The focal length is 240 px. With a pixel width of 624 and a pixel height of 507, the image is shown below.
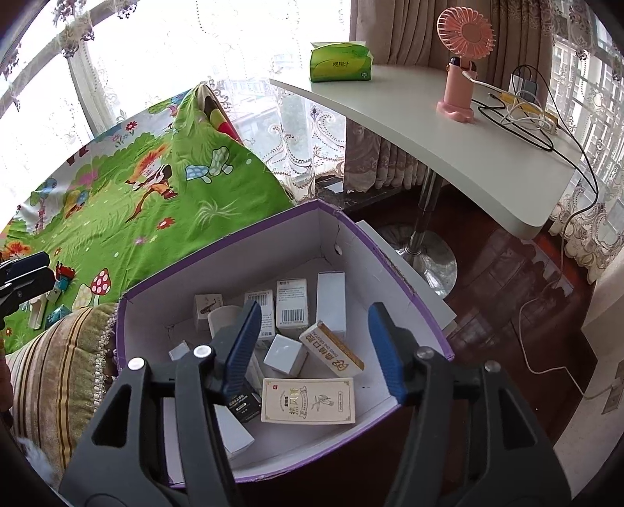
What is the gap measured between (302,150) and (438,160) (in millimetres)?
706

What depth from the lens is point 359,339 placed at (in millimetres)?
295

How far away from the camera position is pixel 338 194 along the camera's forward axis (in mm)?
1093

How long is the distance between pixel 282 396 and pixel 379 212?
3.386 ft

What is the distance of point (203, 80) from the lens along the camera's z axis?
564mm

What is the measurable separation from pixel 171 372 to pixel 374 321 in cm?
8.7

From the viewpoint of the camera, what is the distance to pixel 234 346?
7.8 centimetres

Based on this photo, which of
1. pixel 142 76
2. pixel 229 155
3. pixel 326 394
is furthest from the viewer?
pixel 142 76

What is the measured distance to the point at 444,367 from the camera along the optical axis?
0.207 ft

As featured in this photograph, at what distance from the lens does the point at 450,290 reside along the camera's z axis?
0.846 meters

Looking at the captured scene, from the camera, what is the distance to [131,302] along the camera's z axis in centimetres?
23.9

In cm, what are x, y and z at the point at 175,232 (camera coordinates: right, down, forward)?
(-20.0, -1.4, 30.0)

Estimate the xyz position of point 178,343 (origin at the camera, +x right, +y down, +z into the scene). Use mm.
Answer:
(-208, 153, 298)

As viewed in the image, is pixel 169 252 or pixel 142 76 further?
pixel 142 76

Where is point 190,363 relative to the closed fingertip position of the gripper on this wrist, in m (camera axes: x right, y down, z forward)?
(-0.043, 0.004, -0.064)

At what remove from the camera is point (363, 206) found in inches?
42.35

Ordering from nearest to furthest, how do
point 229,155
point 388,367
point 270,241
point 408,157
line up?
point 388,367, point 270,241, point 229,155, point 408,157

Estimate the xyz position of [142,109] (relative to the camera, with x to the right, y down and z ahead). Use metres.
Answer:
(-0.555, -0.425, 0.528)

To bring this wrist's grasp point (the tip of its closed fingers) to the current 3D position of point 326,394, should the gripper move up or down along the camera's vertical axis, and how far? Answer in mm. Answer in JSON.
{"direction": "down", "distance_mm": 118}

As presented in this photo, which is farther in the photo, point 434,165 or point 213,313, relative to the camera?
point 213,313

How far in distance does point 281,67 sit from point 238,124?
24.2 cm

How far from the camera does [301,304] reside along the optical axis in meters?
0.292

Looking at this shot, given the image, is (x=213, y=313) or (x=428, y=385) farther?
(x=213, y=313)

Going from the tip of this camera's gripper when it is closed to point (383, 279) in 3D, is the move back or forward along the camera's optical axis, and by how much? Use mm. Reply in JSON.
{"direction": "forward", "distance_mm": 121}

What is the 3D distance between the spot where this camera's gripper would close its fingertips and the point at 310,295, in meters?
0.206

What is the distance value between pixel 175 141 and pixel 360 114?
1.232 ft

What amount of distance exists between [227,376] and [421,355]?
0.066 m
